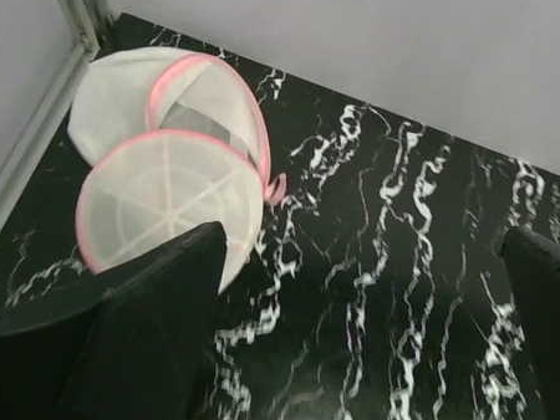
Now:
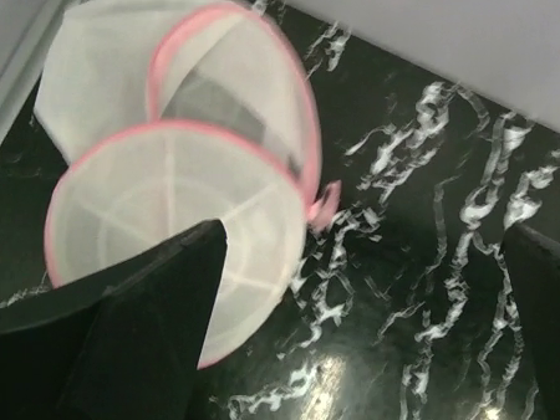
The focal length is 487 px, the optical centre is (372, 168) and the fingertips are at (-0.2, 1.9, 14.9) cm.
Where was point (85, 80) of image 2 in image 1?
[103, 108]
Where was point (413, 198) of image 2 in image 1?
[342, 184]
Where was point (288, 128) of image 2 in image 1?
[247, 134]
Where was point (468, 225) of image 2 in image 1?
[386, 201]
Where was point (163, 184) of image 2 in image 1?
[162, 171]
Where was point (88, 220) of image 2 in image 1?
[109, 201]
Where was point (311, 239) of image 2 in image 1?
[269, 214]
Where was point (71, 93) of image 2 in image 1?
[94, 117]
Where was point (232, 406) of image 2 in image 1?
[217, 341]
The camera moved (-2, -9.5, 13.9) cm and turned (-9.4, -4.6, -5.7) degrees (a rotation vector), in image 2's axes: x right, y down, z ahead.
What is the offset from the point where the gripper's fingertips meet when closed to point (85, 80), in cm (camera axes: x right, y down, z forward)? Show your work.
Same point in image 1: (103, 108)
Lens distortion: small
Corrected for the turn = (103, 108) rotated by (9.4, 4.6, 5.7) degrees = (154, 4)
Parallax in y = 4 - 80 = -76 px
Pixels from centre = 4 - 168 = -164 px
Depth = (focal length * move down - pixels from centre * move ahead) / parallax = (487 * (-9.5) - (-164) * 13.9) / (-76) = (-4626.5 - (-2279.6)) / (-76) = -2346.9 / (-76) = 30.9 cm
Right of the camera: about -18.5 cm
Down from the camera: about -5.7 cm
From the fingertips = (right, down, depth) - fingertips = (-18.5, -5.7, 30.9) - (-0.2, 1.9, 14.9) = (-18.3, -7.6, 16.0) cm
Between the fingers? no
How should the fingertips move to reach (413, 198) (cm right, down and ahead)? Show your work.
Same point in image 1: (342, 184)
Lens distortion: small
Corrected for the turn = (342, 184) rotated by (9.4, 4.6, 5.7) degrees = (384, 103)
Parallax in y = 103 - 198 = -95 px
Pixels from centre = 103 - 168 = -65 px
Depth = (focal length * move down - pixels from centre * move ahead) / parallax = (487 * (-9.5) - (-65) * 13.9) / (-95) = (-4626.5 - (-903.5)) / (-95) = -3723 / (-95) = 39.2 cm
Right of the camera = (x - centre x) * depth / focal length = (413 - 372) * 39.2 / 487 = 3.3 cm
Down from the camera = (y - centre y) * depth / focal length = (198 - 168) * 39.2 / 487 = 2.4 cm
From the fingertips = (right, down, depth) - fingertips = (3.3, 2.4, 39.2) - (-0.2, 1.9, 14.9) = (3.5, 0.5, 24.3) cm
Between the fingers? no
